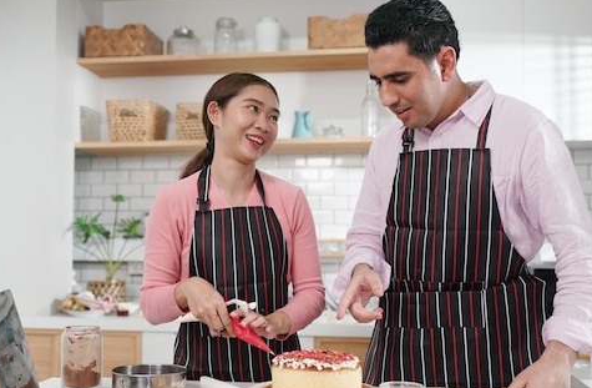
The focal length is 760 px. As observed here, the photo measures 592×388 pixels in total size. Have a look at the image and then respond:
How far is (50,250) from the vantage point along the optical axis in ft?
13.7

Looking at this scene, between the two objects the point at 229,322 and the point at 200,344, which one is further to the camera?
the point at 200,344

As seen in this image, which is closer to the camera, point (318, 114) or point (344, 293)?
point (344, 293)

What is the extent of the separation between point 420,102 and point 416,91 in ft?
0.12

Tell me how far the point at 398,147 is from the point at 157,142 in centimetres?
233

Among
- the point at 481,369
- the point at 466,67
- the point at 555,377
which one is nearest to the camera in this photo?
the point at 555,377

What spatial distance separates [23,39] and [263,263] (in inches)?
100

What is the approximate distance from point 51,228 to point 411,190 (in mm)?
2633

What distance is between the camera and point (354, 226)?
2.31 m

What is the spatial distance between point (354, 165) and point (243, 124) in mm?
2194

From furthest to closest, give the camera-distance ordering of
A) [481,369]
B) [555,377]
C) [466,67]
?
[466,67]
[481,369]
[555,377]

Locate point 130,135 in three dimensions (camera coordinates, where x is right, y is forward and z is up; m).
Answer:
(-0.95, 4.41, 0.34)

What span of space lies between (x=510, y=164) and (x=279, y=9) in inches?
114

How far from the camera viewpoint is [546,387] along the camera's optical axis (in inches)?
66.1

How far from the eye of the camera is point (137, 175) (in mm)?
4723

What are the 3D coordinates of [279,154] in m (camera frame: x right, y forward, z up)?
(-0.10, 4.59, 0.24)

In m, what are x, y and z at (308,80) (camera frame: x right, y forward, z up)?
(0.07, 4.61, 0.68)

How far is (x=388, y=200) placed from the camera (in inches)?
88.8

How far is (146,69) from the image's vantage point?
4.58 metres

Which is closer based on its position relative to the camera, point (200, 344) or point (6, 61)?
point (200, 344)

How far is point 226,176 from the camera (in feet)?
8.07

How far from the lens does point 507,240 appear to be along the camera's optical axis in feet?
6.75

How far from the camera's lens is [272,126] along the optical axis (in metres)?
2.45
